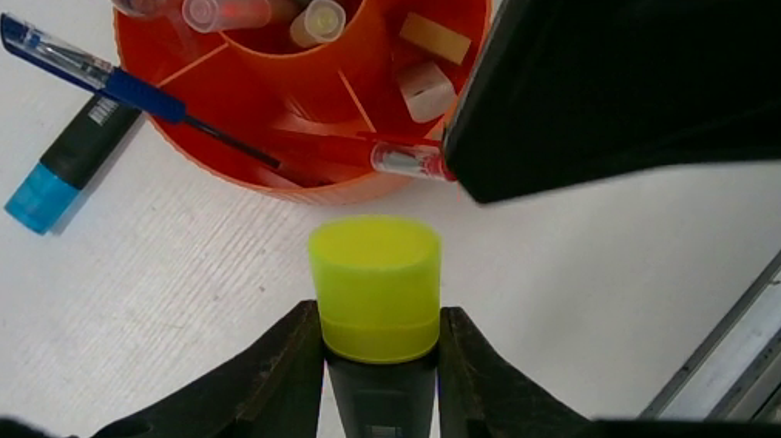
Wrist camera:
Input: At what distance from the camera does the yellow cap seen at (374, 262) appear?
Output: 11.2 centimetres
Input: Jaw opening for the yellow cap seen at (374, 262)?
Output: 2.4 centimetres
